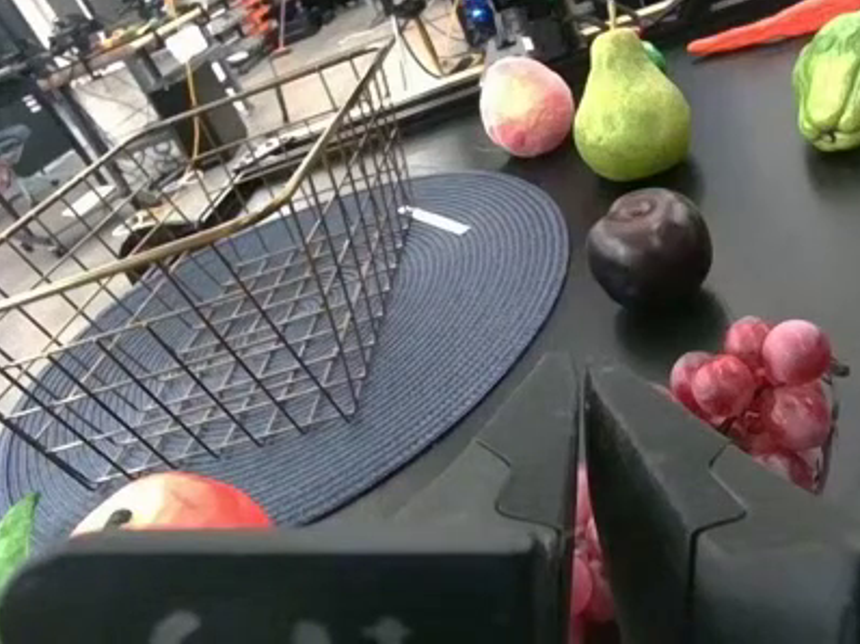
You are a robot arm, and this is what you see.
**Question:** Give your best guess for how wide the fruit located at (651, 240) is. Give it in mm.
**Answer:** 52

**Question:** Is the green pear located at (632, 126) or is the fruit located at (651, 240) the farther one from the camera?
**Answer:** green pear

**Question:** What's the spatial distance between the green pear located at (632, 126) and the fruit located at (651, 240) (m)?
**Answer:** 0.119

